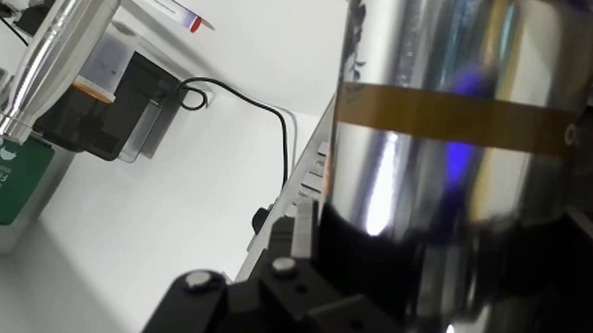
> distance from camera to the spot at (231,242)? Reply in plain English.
88.7 cm from the camera.
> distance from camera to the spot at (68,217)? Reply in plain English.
144.0 cm from the camera.
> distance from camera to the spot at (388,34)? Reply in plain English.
13.0 cm from the camera.
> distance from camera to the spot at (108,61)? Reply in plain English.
95.0 cm from the camera.
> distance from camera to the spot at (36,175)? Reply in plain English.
153.9 cm from the camera.
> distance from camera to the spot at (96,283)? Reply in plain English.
116.6 cm from the camera.
